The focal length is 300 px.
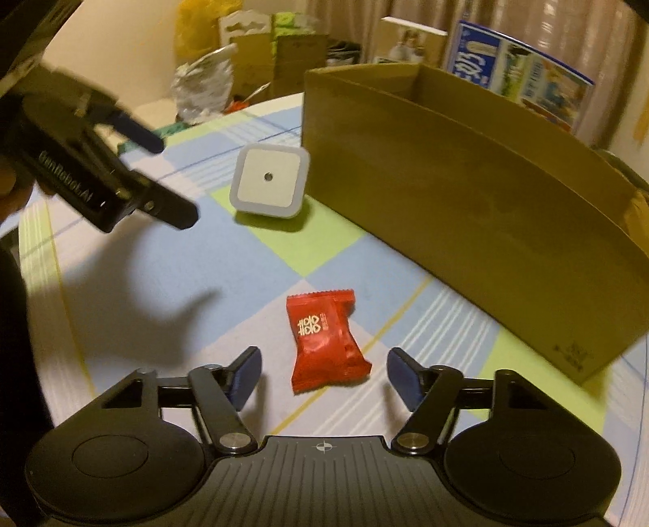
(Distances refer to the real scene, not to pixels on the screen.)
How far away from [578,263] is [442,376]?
5.43 inches

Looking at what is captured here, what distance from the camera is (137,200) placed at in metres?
0.120

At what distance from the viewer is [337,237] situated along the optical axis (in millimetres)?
254

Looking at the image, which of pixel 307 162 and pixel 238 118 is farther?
pixel 238 118

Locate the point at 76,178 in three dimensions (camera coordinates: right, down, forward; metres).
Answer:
(-0.100, -0.040, 0.087)

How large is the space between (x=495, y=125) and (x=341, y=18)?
164.1 centimetres

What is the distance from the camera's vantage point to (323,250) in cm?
24.2

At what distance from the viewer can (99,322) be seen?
17.3 cm

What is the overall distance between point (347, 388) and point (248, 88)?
4.015 feet

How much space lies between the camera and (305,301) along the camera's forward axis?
0.618ft

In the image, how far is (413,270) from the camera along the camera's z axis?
0.239 meters

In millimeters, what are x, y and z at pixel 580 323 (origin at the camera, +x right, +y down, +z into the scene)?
(181, 32, 153)

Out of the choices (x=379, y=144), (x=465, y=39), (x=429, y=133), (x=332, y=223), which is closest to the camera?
(x=429, y=133)

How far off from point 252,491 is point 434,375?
0.068m

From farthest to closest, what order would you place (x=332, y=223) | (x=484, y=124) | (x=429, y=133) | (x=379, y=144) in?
(x=484, y=124) → (x=332, y=223) → (x=379, y=144) → (x=429, y=133)

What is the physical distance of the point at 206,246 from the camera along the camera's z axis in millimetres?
232

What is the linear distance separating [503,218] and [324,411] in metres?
0.160

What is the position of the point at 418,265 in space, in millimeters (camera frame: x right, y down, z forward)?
(79, -11, 243)

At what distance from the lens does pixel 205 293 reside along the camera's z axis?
0.202 meters

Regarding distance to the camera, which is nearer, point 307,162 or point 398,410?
point 398,410

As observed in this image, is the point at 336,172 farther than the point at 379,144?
Yes

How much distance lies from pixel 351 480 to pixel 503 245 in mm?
181

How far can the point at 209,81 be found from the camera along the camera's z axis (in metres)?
0.894
